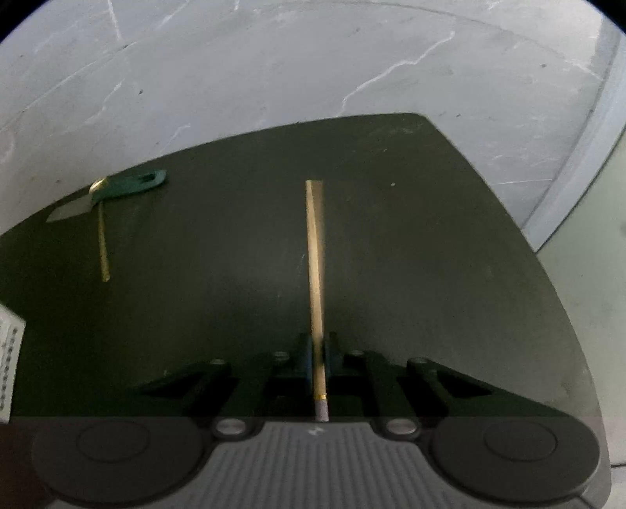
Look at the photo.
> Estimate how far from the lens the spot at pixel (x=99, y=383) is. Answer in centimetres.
17 centimetres.
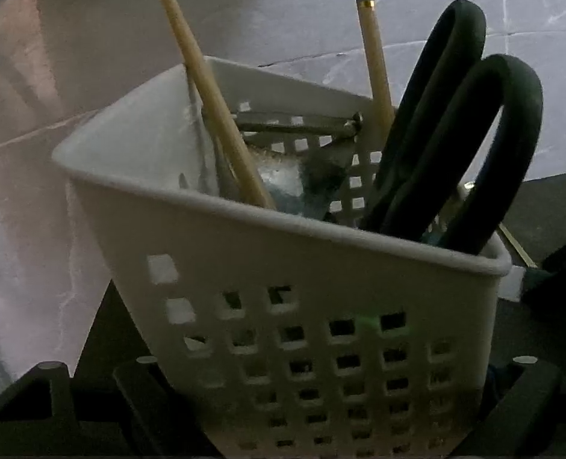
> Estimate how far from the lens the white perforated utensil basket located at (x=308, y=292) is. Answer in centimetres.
8 centimetres.
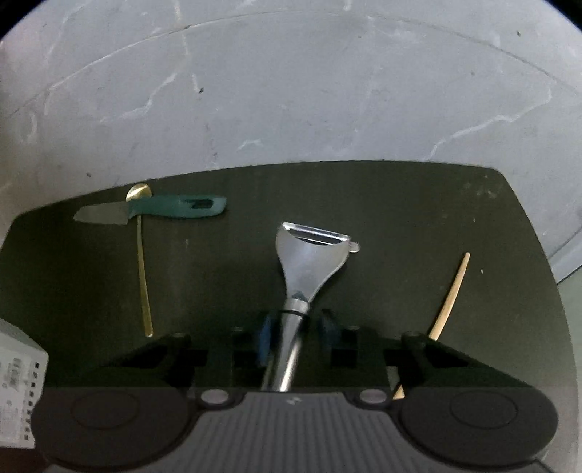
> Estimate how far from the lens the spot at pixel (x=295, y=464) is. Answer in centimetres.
4 centimetres.
